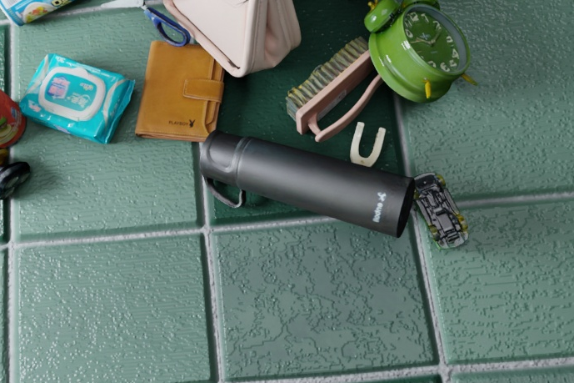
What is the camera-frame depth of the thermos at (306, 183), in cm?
88.9
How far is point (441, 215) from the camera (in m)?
0.866
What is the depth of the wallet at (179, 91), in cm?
98.6
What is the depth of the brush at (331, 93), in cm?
94.1
